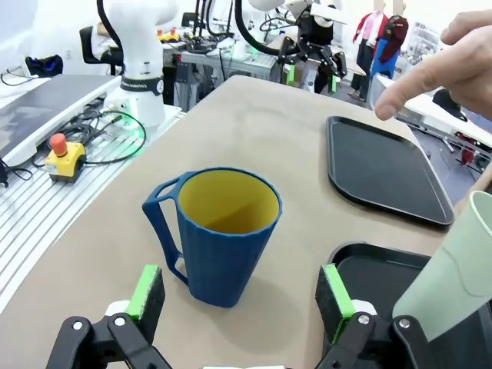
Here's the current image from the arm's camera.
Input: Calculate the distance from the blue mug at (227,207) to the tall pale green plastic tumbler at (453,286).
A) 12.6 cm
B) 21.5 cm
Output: B)
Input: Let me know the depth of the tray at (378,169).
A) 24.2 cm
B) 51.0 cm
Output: B)
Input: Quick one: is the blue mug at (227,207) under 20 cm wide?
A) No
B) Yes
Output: B)
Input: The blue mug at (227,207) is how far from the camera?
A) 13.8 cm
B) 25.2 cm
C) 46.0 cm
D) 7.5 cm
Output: B)
